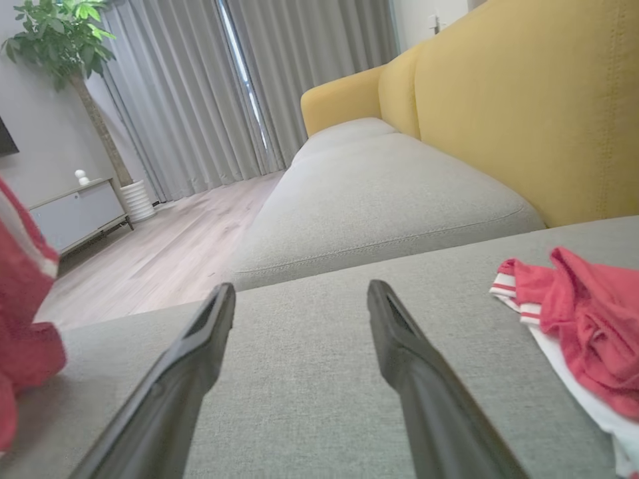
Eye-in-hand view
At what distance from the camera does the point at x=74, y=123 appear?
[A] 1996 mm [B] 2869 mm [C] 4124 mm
[B]
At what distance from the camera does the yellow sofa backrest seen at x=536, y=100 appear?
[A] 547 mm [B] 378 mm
[A]
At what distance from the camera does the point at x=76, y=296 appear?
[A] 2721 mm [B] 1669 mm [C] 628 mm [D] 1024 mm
[B]
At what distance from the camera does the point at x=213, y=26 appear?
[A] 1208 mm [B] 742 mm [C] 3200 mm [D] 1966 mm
[C]
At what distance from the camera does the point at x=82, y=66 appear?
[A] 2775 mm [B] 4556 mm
[A]
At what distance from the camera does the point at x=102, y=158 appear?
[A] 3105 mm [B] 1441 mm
[A]
